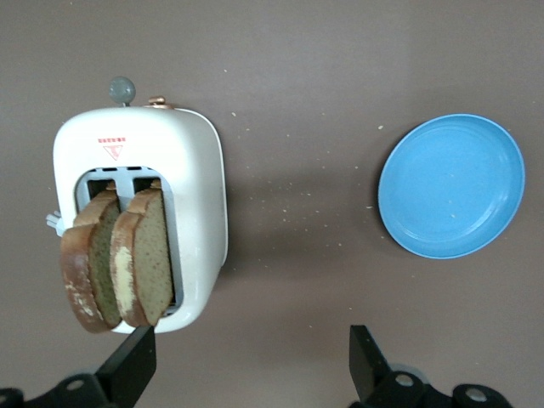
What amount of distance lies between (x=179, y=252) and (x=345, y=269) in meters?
0.272

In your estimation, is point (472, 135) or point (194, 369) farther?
point (194, 369)

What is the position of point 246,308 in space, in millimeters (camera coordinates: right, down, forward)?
(-44, 154, 505)

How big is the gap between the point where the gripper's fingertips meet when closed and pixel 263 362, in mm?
411

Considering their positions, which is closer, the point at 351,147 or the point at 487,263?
the point at 351,147

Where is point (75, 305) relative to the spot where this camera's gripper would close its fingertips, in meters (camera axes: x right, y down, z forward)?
(-0.138, 0.011, 0.079)

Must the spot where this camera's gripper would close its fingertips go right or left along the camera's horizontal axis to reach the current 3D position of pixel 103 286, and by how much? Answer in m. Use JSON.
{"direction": "left", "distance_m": 0.127}

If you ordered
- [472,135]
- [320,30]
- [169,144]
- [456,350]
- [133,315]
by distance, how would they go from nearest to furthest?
[133,315], [169,144], [320,30], [472,135], [456,350]

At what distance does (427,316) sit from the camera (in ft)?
1.685

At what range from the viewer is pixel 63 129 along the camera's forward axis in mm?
284

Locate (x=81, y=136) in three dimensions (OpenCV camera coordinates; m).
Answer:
(-0.166, -0.061, 0.280)

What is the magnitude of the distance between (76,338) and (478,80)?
2.273ft

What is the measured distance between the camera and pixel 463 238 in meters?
0.472

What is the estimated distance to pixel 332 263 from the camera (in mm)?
489

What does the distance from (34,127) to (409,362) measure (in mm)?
654

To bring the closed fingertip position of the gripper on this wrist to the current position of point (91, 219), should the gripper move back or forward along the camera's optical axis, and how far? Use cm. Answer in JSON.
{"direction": "forward", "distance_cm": 9.5}

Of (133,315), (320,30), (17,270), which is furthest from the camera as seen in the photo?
(17,270)

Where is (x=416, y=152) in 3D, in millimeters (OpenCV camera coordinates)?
(192, -75, 444)

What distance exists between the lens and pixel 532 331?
0.524 metres

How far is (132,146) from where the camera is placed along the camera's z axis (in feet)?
0.926

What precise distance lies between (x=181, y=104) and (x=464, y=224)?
0.428 metres

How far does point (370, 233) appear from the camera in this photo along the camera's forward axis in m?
0.478

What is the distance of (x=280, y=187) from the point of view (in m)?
0.459

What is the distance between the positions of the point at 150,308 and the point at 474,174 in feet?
1.446

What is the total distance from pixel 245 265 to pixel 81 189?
25.5 cm

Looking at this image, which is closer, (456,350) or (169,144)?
(169,144)

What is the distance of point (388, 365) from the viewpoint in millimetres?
114
